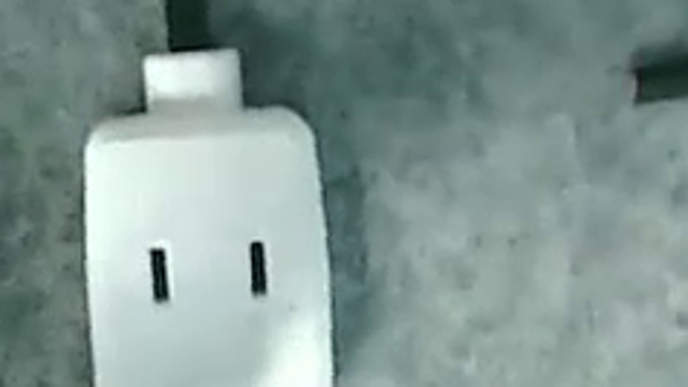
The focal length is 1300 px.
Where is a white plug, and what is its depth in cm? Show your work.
Location: (200, 189)
Edges: (87, 288), (327, 273)
Size in the image = sqrt((327 - 87)^2 + (288 - 273)^2) = 240 px
Real size: about 3.0 cm
Distance from the camera = focal length * real size / size in the image = 1300 * 3.0 / 240 = 16.2 cm
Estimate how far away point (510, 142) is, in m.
0.174
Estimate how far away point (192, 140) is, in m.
0.159
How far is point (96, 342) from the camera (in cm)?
16.6
